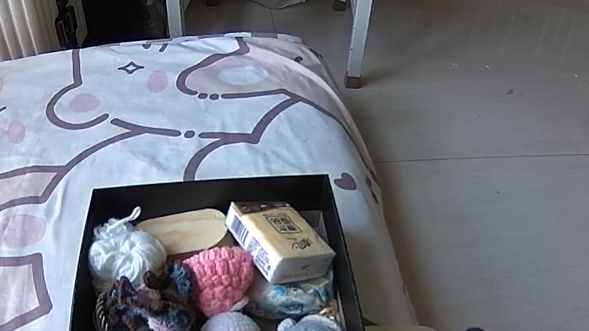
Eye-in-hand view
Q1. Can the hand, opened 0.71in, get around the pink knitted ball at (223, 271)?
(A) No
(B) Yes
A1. (A)

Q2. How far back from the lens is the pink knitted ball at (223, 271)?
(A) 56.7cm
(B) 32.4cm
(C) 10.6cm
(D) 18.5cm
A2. (B)

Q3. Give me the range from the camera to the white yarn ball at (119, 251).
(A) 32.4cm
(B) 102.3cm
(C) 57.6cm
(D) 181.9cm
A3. (A)

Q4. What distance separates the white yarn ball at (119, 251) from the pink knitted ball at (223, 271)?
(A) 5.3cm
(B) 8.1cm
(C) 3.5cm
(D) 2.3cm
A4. (B)

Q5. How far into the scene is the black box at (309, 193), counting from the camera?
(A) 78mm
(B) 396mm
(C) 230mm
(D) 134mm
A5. (B)

